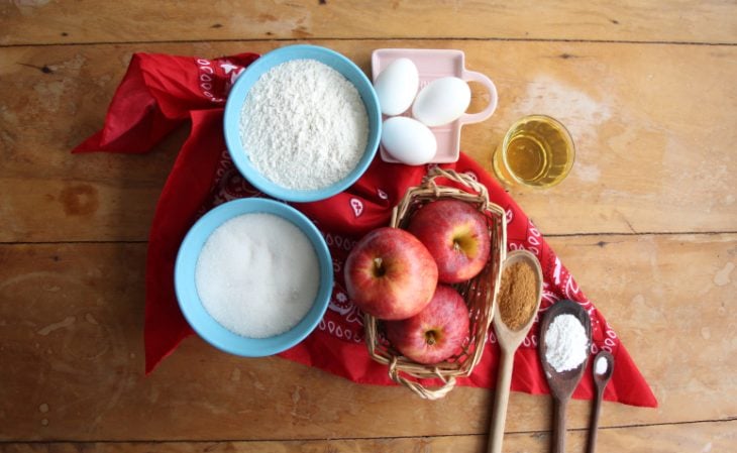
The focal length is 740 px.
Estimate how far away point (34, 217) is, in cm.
67.8
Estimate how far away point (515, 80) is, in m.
0.70
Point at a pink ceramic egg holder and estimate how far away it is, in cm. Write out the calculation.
Pixel: (429, 74)
Opposite edges: (411, 48), (459, 155)
Size in the image = sqrt((459 - 411)^2 + (155 - 48)^2) = 117 px
Actual size ≈ 10.6 cm
Distance = focal length * actual size / size in the image = 740 * 10.6 / 117 = 67.0 cm
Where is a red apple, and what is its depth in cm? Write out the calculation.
Pixel: (390, 274)
Opposite edges: (355, 245), (426, 304)
Size in the image = sqrt((426 - 355)^2 + (304 - 245)^2) = 92 px
Actual size ≈ 7.1 cm
Distance = focal length * actual size / size in the image = 740 * 7.1 / 92 = 57.1 cm
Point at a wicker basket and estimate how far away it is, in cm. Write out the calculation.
Pixel: (469, 289)
Opposite edges: (425, 398), (467, 176)
Size in the image = sqrt((467 - 425)^2 + (398 - 176)^2) = 226 px
Actual size ≈ 18.8 cm
Distance = focal length * actual size / size in the image = 740 * 18.8 / 226 = 61.6 cm
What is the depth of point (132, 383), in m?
0.68
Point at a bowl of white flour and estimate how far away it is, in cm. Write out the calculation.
Pixel: (303, 123)
Opposite edges: (238, 167), (367, 79)
Size in the image = sqrt((367 - 238)^2 + (167 - 79)^2) = 156 px
Actual size ≈ 13.2 cm
Distance = focal length * actual size / size in the image = 740 * 13.2 / 156 = 62.6 cm
